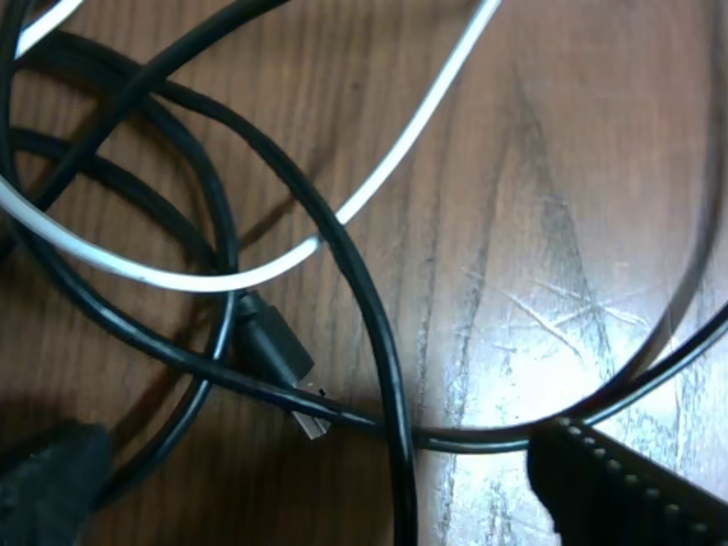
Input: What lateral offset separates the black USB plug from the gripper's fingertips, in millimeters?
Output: 10 mm left
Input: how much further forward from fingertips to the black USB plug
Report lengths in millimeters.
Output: 21 mm
